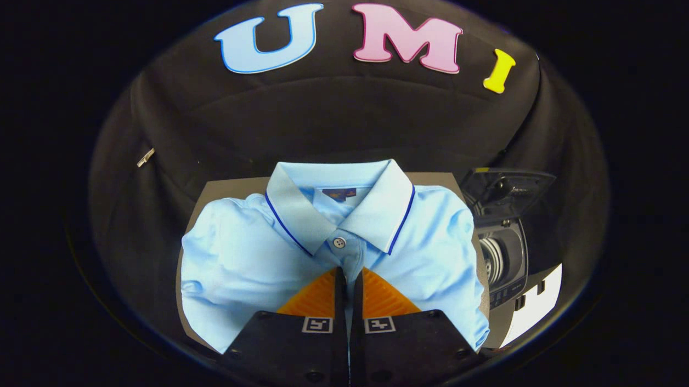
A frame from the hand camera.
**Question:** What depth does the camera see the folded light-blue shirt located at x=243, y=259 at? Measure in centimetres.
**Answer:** About 14.7cm from the camera.

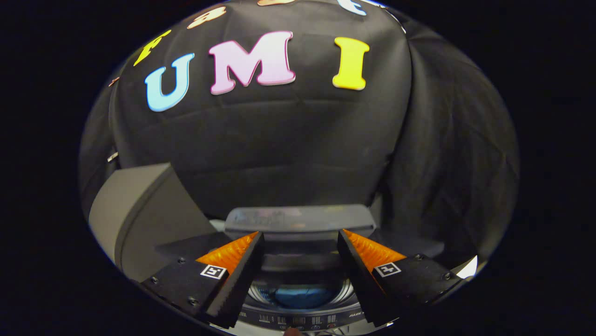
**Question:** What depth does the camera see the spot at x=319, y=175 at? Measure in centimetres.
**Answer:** About 81.2cm from the camera.

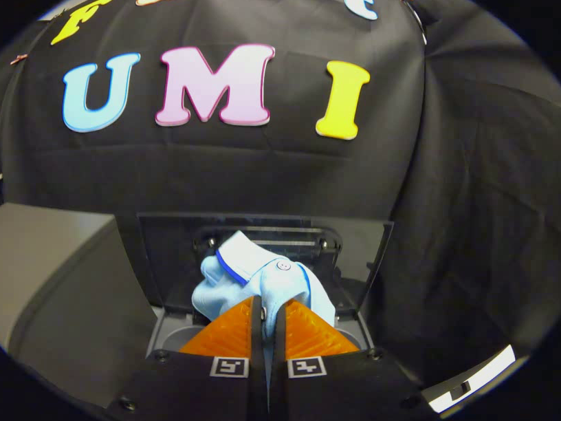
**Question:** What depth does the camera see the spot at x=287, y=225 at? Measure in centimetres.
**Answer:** About 29.9cm from the camera.

